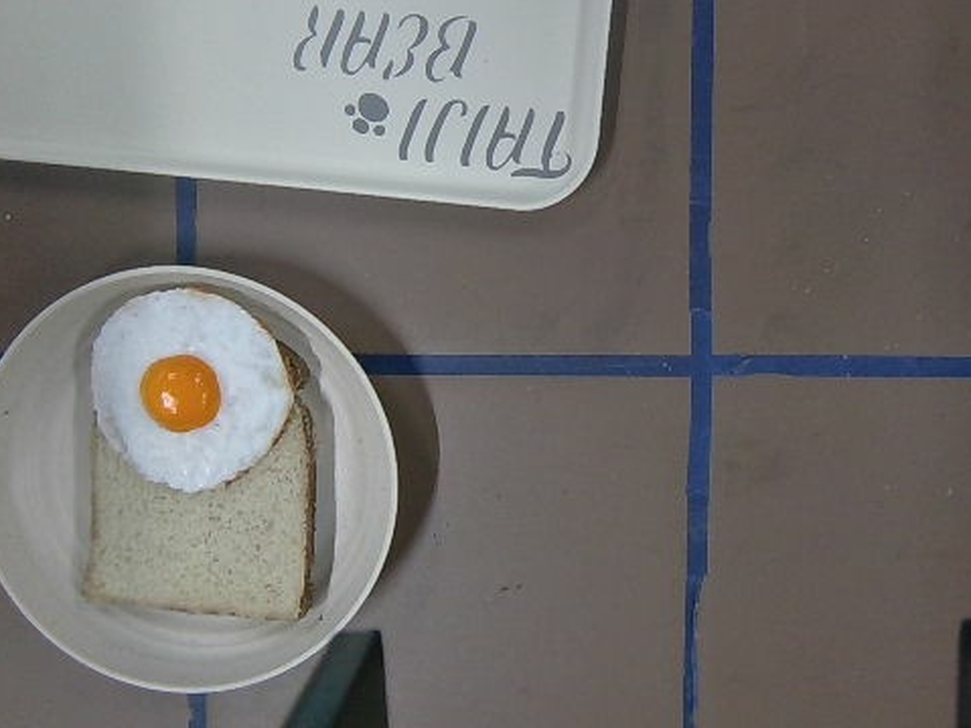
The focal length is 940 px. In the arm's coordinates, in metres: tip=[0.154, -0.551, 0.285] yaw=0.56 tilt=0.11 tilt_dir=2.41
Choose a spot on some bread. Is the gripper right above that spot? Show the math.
Bread: at (230, 548)
Going straight down, the gripper lands at: (642, 421)
Offset right in the picture: about -0.194 m
Offset up in the picture: about -0.055 m
Picture right, in the arm's axes = (cos(yaw), sin(yaw)) = (cos(0.56), sin(0.56)) = (0.847, 0.531)
Picture up, in the arm's axes = (-sin(yaw), cos(yaw)) = (-0.531, 0.847)
Move = offset right * picture right + offset up * picture up = -0.194 * (0.847, 0.531) + (-0.055) * (-0.531, 0.847) = (-0.135, -0.150) m
New position = tip + move = (0.154, -0.551) + (-0.135, -0.150) = (0.019, -0.701) m
Distance to move = sqrt((-0.135)^2 + (-0.150)^2) = 0.202 m
Lined up (within 0.02 m)? 0.202 >= 0.02, so no
